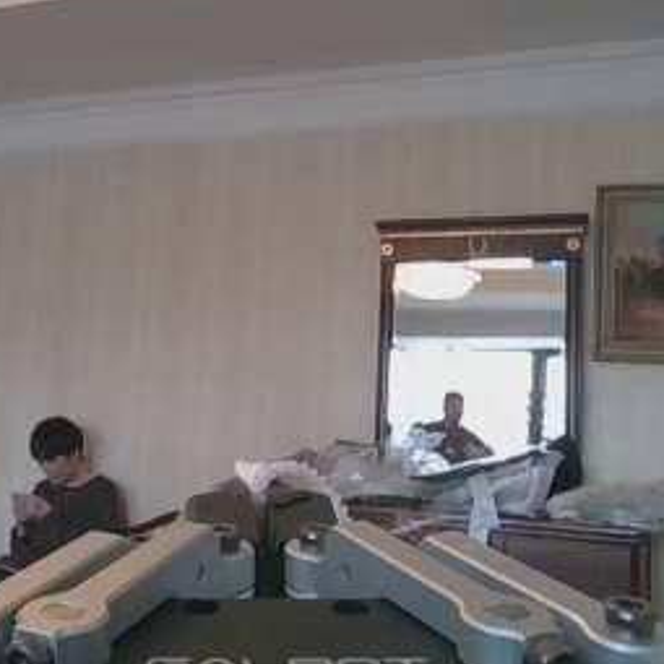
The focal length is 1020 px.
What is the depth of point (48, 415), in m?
4.415
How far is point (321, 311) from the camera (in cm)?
393.8
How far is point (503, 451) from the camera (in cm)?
352.5
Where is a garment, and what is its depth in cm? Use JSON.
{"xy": [89, 503], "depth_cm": 397.5}
